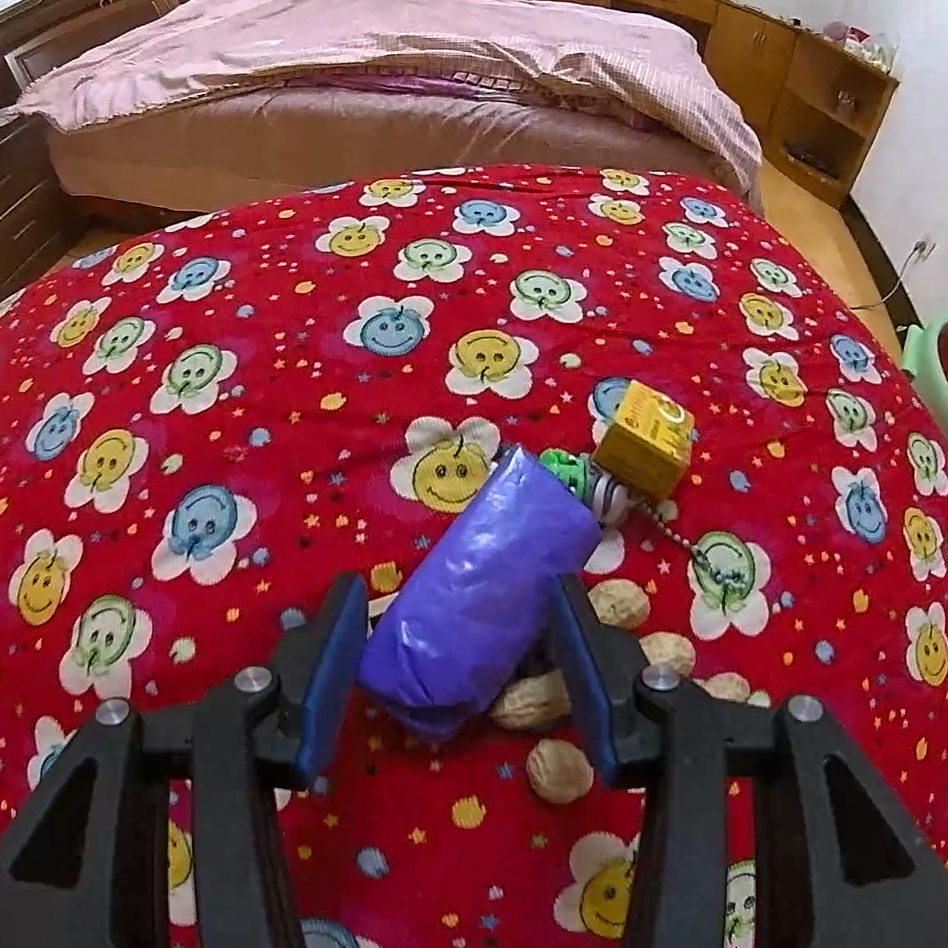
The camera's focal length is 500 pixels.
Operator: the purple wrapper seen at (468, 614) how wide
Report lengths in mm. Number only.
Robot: 35
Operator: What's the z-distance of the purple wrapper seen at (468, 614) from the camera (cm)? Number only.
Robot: 11
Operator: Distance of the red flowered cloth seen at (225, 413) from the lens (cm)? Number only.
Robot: 18
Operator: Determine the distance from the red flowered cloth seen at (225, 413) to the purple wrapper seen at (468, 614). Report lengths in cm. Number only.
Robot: 12
